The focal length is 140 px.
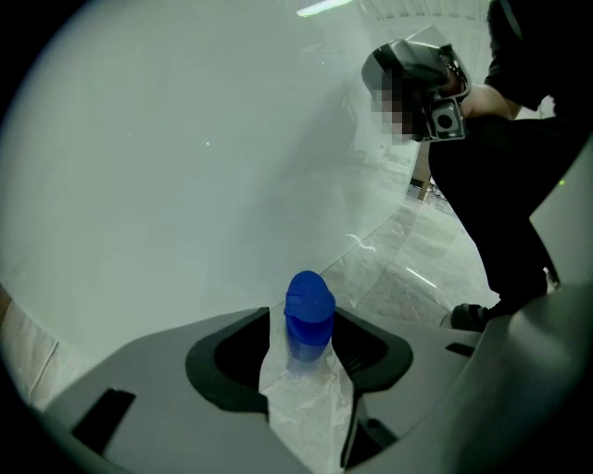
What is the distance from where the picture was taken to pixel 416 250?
1.557ft

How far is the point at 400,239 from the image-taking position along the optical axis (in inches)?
21.28

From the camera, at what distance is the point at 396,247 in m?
0.493
